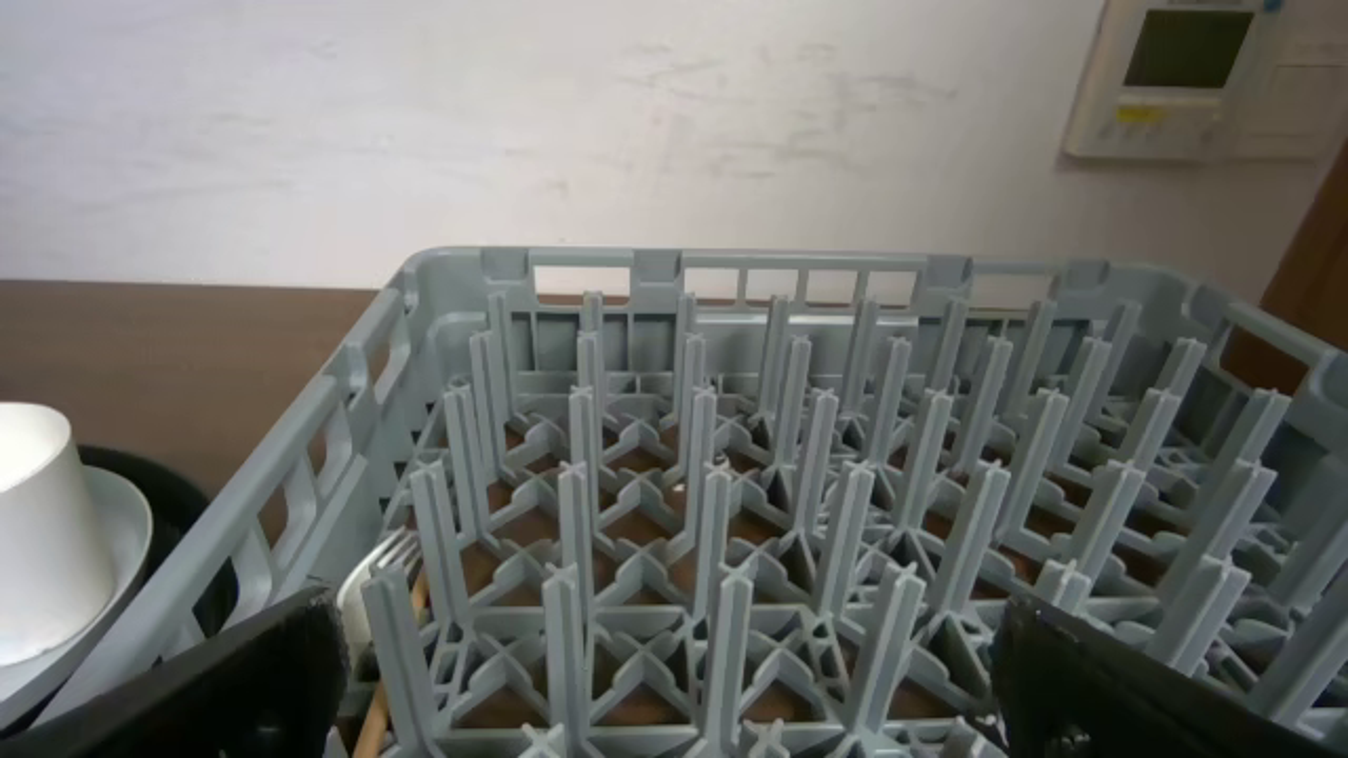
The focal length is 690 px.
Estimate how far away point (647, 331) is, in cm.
45.2
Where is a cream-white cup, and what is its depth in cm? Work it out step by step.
Position in the image: (53, 548)
Edges: (56, 413), (56, 645)
Apparent size = 645 − 413 = 232 px
Actual size ≈ 8.9 cm
Distance = focal length × actual size ÷ apparent size = 690 × 8.9 ÷ 232 = 26.5 cm
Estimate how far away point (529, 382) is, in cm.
45.3
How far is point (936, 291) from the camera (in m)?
0.438
